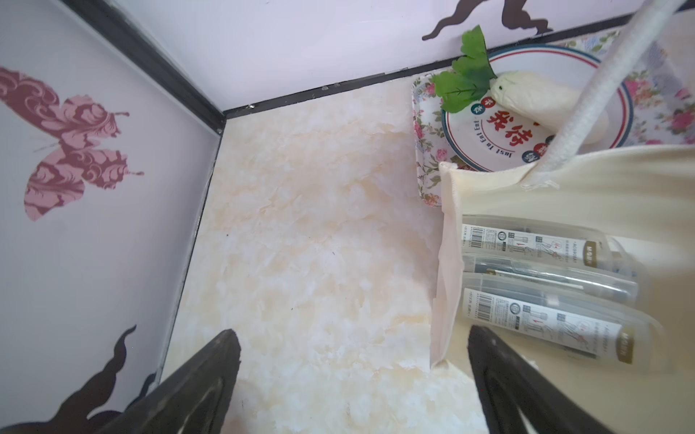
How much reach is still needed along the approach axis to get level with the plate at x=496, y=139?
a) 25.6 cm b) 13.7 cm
a) 25.6 cm
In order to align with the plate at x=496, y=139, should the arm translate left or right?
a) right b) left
a) right
